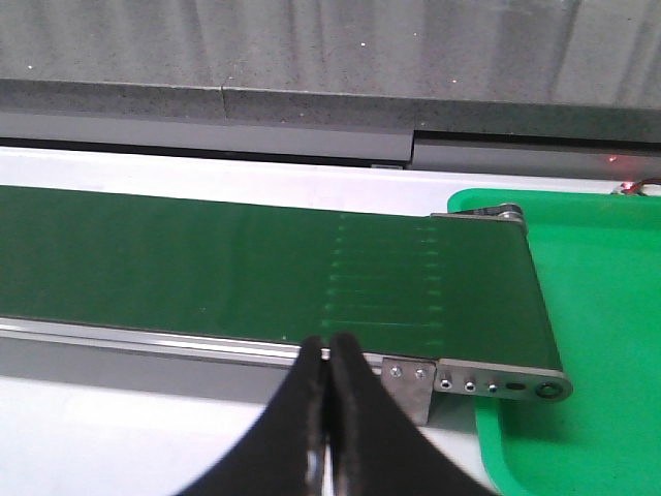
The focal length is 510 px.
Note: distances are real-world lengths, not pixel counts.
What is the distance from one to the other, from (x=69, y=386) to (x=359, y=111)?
1.283ft

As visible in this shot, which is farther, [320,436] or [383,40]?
[383,40]

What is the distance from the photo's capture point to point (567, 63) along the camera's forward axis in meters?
0.633

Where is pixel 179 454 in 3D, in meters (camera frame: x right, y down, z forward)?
(-0.100, 0.148, 0.348)

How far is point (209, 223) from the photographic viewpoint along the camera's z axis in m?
0.430

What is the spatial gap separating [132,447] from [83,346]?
0.254 feet

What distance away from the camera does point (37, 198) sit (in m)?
0.460

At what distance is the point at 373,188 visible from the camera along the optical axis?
23.35 inches

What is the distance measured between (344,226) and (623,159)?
0.370m

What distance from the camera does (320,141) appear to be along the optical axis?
611mm

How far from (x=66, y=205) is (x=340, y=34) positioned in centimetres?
44.3

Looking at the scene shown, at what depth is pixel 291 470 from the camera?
6.5cm

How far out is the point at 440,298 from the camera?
1.186ft

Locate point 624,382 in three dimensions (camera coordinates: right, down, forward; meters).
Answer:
(0.221, 0.109, 0.382)

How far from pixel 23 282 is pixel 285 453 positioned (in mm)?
375

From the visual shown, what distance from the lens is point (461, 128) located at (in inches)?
22.58

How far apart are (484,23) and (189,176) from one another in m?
0.488

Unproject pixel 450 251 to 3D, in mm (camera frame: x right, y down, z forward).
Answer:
(97, 12, 400)

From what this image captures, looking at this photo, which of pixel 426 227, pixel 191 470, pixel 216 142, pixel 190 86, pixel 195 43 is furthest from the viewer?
pixel 195 43

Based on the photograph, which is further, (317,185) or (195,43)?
(195,43)

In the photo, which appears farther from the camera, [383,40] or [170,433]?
[383,40]

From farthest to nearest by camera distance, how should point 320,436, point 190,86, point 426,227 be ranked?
1. point 190,86
2. point 426,227
3. point 320,436

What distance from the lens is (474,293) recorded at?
0.364 metres
